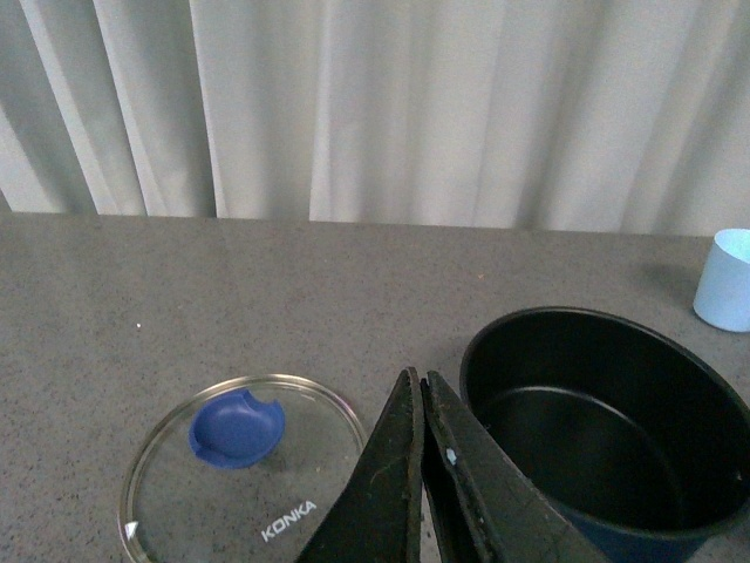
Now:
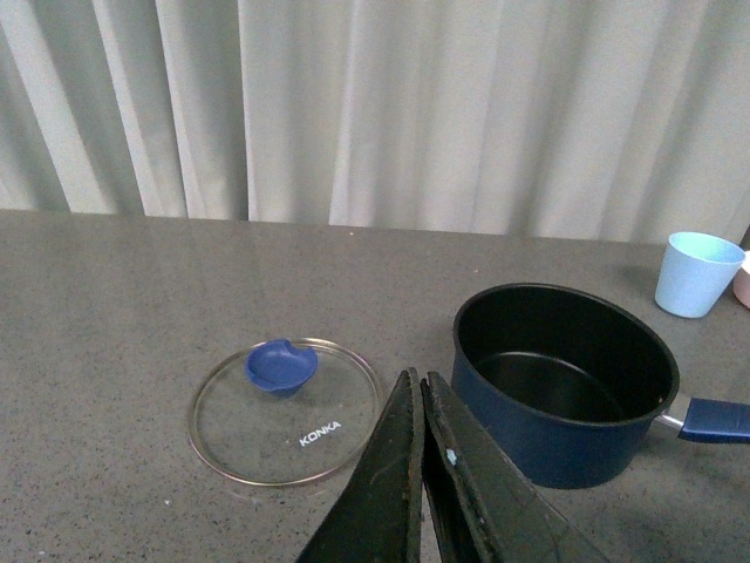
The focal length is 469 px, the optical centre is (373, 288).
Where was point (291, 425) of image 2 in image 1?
[254, 500]
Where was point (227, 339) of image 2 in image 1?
[182, 376]
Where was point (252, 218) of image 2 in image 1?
[220, 214]
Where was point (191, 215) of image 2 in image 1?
[150, 211]
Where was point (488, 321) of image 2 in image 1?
[501, 355]
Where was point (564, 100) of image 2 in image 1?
[583, 69]
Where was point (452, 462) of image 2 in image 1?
on the gripper
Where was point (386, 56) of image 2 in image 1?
[369, 19]
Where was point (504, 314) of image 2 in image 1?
[521, 345]
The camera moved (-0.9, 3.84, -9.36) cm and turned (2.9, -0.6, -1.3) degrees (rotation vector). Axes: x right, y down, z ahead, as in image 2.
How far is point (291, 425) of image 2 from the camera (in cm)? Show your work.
In image 1: (254, 500)
Lens distortion: small
Without the rotation = (254, 500) rotated by (-2.9, 0.6, 1.3) degrees = (251, 526)
Shift in y = 526 - 425 = 101 px
Pixels from centre = 526 - 288 = 238 px
Depth = (focal length * move down - pixels from centre * move ahead) / shift = (469 * 3.84 - 238 * (-9.36)) / 101 = (1800.96 - (-2227.68)) / 101 = 4028.64 / 101 = 39.9 cm
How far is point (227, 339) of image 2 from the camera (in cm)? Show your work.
In image 1: (182, 376)
Lens distortion: small
Without the rotation = (182, 376) rotated by (-2.9, 0.6, 1.3) degrees = (183, 396)
Shift in y = 396 - 339 = 57 px
Pixels from centre = 396 - 288 = 108 px
Depth = (focal length * move down - pixels from centre * move ahead) / shift = (469 * 3.84 - 108 * (-9.36)) / 57 = (1800.96 - (-1010.88)) / 57 = 2811.84 / 57 = 49.3 cm
